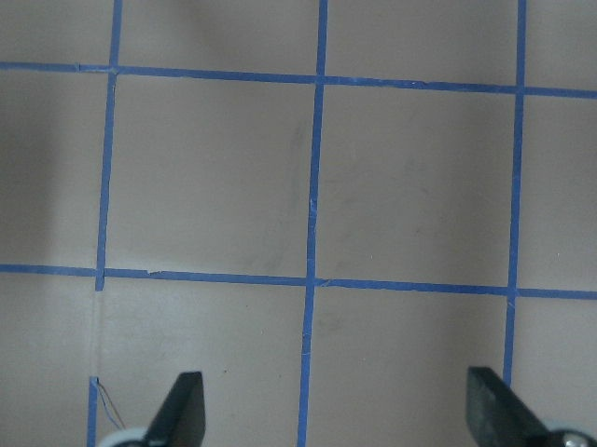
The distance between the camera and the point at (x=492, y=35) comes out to 511 mm.
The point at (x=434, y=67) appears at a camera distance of 511 mm.
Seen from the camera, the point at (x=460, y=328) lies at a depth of 511 mm.
